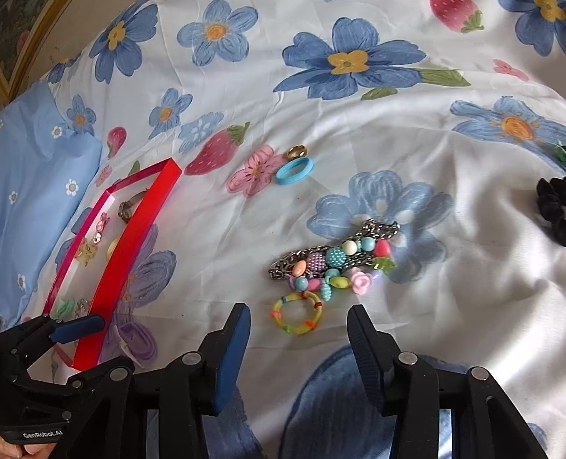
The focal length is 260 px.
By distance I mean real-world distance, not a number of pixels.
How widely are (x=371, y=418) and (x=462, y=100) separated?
34.5 centimetres

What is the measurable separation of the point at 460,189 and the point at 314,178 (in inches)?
5.14

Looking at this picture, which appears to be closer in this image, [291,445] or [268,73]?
[291,445]

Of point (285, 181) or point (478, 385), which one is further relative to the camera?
point (285, 181)

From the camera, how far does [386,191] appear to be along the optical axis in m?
0.193

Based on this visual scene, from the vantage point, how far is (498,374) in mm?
73

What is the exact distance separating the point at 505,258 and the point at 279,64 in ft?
1.710

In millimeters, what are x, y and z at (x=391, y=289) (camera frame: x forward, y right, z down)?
(137, 63, 35)

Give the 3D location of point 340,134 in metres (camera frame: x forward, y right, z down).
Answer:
(0.264, 0.062, -0.105)

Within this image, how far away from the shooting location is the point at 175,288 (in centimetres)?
20.5

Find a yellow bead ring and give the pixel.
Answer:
(297, 314)

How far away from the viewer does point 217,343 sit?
86 millimetres

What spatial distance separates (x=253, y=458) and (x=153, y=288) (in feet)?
0.580

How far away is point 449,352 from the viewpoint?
0.097 meters

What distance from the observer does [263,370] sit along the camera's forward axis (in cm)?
12.8

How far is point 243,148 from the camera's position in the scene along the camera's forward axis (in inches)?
13.52

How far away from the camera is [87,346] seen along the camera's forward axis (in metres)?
0.179

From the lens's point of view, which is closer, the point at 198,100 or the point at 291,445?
the point at 291,445
